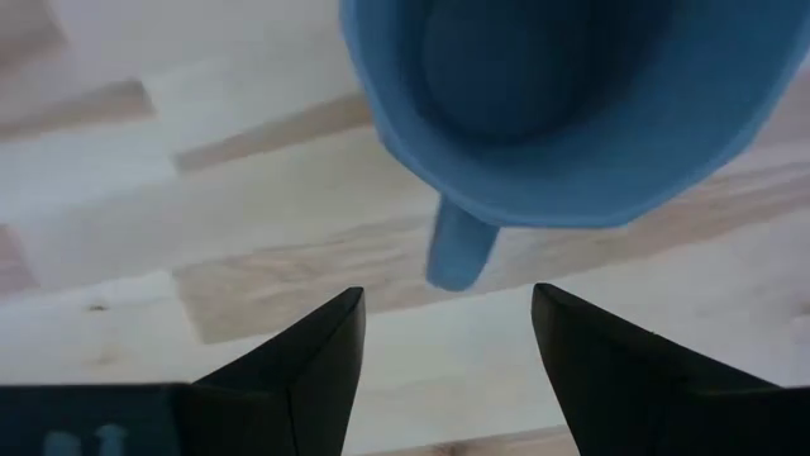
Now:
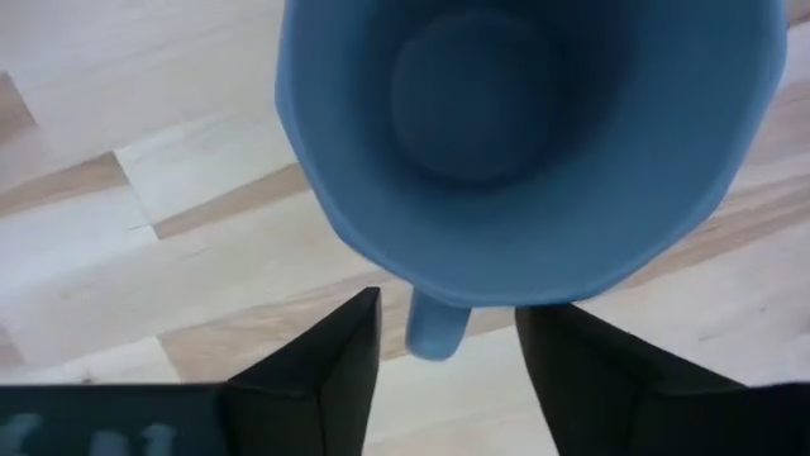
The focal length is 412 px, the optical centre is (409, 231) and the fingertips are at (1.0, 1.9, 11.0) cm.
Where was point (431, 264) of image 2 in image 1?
[465, 179]
